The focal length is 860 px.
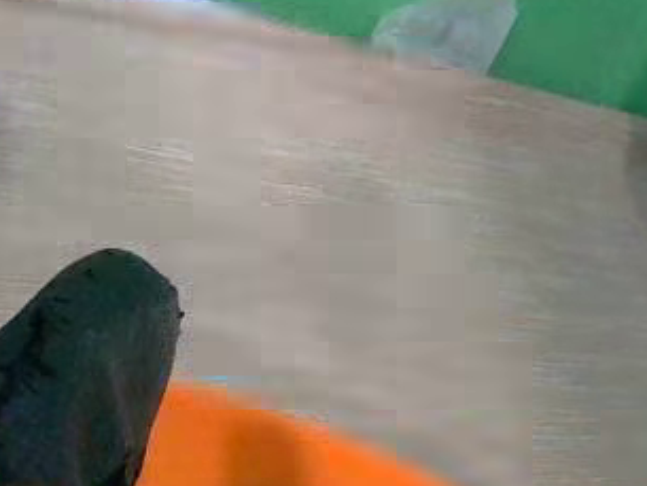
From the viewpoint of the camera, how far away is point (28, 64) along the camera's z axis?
238 mm

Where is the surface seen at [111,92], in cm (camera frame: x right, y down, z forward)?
(-5.8, -4.2, 24.2)

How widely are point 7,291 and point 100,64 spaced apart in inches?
3.21

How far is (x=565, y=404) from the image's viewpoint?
22.3 cm

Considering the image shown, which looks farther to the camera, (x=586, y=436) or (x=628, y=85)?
(x=628, y=85)

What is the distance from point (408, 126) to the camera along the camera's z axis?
0.903 ft

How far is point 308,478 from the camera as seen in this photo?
153 millimetres

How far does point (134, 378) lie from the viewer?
0.290 ft

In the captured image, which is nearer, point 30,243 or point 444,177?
point 30,243

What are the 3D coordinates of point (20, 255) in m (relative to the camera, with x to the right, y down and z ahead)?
(-0.068, 0.003, 0.200)

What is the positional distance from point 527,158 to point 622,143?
0.162 ft

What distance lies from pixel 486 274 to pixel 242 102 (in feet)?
0.289

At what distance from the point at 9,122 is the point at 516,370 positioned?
14.5 centimetres

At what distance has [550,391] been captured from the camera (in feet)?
0.737

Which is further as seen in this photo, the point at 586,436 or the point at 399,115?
the point at 399,115

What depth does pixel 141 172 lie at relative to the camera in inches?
8.95

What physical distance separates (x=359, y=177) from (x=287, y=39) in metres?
0.061

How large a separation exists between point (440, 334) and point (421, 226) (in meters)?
0.038

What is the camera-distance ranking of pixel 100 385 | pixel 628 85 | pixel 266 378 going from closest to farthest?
pixel 100 385 < pixel 266 378 < pixel 628 85

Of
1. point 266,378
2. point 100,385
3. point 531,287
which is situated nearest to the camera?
point 100,385

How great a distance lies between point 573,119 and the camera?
1.010ft

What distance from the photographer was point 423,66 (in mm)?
297

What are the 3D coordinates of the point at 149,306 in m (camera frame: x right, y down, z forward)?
(-0.018, 0.007, 0.093)
